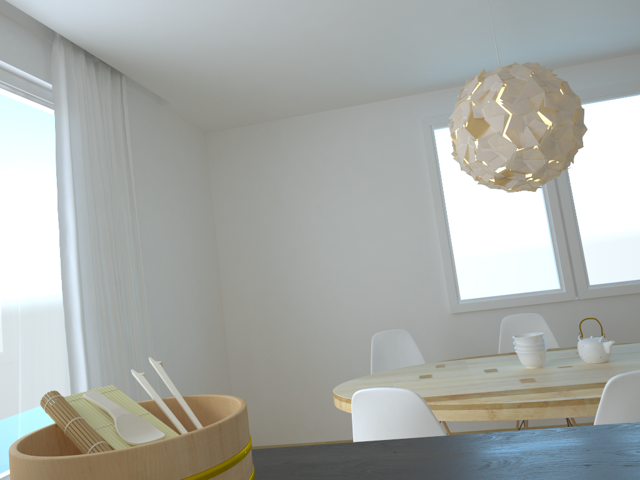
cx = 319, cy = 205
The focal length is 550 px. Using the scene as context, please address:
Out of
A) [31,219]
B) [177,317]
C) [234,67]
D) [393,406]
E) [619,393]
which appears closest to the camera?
[619,393]

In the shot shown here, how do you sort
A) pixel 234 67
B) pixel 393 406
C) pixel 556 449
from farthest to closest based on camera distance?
1. pixel 234 67
2. pixel 393 406
3. pixel 556 449

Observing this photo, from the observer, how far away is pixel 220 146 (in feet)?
16.1

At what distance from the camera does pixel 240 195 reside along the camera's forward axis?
482 centimetres

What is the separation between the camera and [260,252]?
473 centimetres

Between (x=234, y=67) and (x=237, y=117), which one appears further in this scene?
(x=237, y=117)

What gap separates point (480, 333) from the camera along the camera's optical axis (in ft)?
14.1

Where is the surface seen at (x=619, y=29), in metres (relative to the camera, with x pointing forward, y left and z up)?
(3.76, -2.03, 1.19)

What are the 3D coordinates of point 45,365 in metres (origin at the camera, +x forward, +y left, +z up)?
(2.68, 1.33, -0.78)

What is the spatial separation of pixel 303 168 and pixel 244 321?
1.39 metres

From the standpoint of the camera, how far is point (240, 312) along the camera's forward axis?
471 centimetres

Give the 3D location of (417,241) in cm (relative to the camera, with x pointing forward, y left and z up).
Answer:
(448, -79, -30)

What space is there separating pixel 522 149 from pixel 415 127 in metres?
2.16

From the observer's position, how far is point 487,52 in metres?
3.86

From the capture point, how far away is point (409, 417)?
182 centimetres

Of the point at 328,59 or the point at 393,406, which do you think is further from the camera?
the point at 328,59

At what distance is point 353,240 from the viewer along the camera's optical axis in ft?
15.0

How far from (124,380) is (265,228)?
2052 mm

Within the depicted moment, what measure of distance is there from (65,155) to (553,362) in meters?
2.71

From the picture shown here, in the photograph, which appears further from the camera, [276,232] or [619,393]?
[276,232]

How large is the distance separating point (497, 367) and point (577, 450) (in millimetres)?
2030

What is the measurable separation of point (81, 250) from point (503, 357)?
2.35 meters

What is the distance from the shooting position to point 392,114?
4628 mm
